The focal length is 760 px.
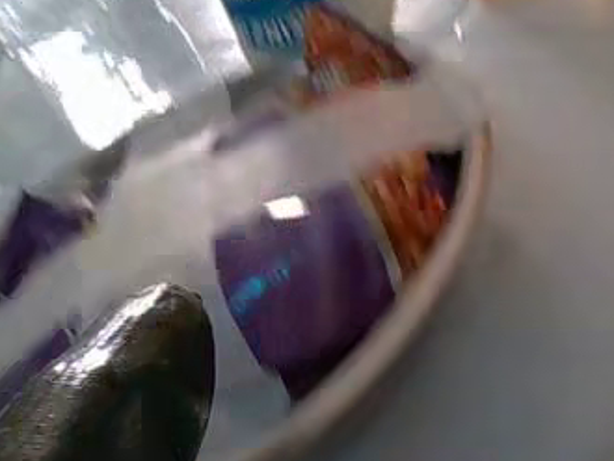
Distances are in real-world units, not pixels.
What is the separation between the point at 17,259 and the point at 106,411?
140mm

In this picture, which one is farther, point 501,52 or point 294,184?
point 501,52

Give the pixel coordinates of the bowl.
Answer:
(440, 266)

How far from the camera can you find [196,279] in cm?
13.9

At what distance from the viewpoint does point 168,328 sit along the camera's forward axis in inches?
3.52

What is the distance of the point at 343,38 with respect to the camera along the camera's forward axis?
0.185 m

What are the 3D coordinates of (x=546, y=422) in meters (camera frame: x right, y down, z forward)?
(0.042, 0.034, 0.126)

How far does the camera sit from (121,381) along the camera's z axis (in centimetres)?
7.6

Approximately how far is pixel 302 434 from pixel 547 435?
43mm

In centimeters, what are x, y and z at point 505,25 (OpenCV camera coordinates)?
(6.3, -6.5, 24.0)

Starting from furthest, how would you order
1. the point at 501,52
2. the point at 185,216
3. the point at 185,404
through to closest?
the point at 501,52
the point at 185,216
the point at 185,404

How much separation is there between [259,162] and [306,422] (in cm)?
5.8

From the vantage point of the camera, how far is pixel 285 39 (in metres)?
0.265

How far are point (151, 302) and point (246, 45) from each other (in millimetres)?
195

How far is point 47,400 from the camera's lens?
7.2 centimetres

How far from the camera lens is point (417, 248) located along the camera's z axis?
0.134 metres

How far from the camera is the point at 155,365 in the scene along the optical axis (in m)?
0.082

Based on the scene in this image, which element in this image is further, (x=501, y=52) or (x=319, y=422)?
(x=501, y=52)
